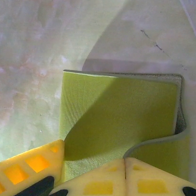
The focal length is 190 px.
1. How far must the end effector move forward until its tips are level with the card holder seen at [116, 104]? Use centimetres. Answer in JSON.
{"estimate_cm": 2.2}
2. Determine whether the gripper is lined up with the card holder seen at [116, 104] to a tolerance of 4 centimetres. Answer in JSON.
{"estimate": true}
